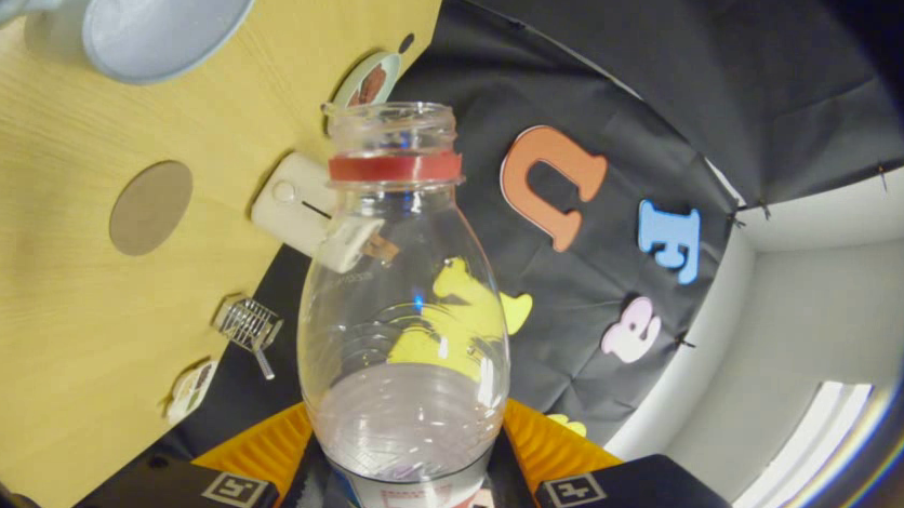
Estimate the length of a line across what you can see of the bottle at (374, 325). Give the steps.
Real size ~ 5.6 cm
Edge pixels: (300, 325), (505, 325)
Size in the image = 505 - 300 = 205 px
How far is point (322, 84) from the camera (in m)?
0.425
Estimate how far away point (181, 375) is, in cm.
50.1
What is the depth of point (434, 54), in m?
0.830
